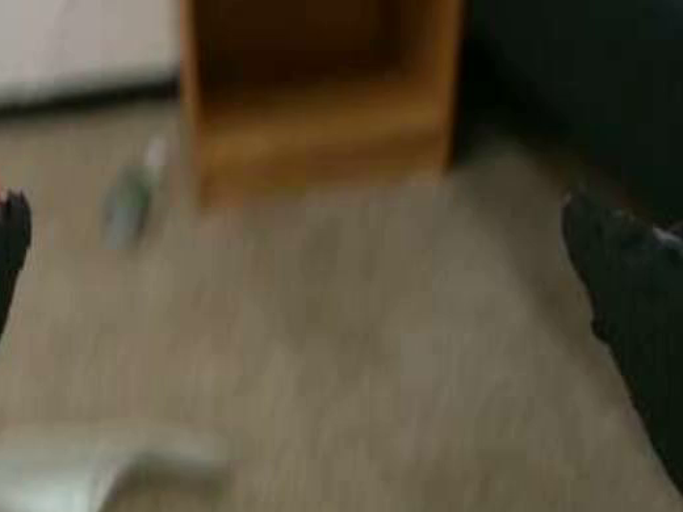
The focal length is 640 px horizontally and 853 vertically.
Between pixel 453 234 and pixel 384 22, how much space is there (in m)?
0.361

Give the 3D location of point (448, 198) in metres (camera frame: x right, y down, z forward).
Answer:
(0.160, -0.067, 1.012)

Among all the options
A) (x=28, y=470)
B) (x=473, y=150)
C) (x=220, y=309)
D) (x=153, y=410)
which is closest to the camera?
(x=28, y=470)

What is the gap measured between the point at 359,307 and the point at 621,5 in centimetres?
38.7

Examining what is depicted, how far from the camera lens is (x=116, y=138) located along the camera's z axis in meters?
1.100

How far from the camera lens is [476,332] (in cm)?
82.9

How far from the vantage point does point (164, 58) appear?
1.163 m

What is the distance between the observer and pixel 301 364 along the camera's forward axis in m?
0.773

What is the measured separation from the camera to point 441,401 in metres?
0.751

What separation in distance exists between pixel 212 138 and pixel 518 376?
20.08 inches

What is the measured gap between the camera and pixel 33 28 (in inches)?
41.87

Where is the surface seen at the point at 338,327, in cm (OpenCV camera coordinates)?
(-0.6, 6.7, 82.1)

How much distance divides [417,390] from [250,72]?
56.6 centimetres

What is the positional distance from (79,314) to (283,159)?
13.81 inches

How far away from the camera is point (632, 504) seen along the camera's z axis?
0.679 metres

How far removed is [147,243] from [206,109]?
0.220 m

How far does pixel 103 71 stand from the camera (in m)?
1.133

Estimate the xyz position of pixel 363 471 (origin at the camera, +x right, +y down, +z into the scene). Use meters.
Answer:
(0.020, 0.166, 0.679)

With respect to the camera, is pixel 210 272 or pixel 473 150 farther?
pixel 473 150

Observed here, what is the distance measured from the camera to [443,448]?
0.708 meters

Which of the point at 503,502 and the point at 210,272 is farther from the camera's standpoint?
the point at 210,272

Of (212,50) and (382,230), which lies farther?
(212,50)

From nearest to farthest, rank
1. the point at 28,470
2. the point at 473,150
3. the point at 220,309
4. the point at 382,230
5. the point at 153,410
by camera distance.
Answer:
the point at 28,470, the point at 153,410, the point at 220,309, the point at 382,230, the point at 473,150
